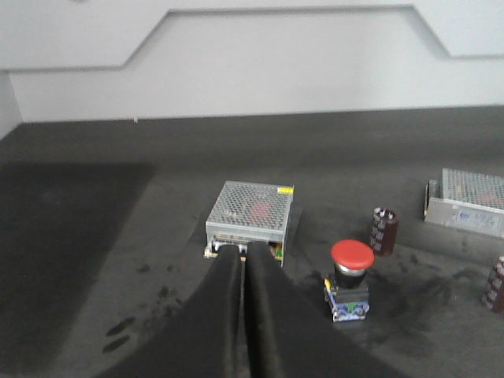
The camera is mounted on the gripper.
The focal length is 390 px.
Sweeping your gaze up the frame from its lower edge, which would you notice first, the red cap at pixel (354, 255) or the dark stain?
the dark stain
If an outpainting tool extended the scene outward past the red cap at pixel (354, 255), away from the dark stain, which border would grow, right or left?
right
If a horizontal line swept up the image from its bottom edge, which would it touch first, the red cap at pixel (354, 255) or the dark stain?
the dark stain
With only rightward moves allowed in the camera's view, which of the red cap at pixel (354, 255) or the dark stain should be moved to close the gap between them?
the dark stain
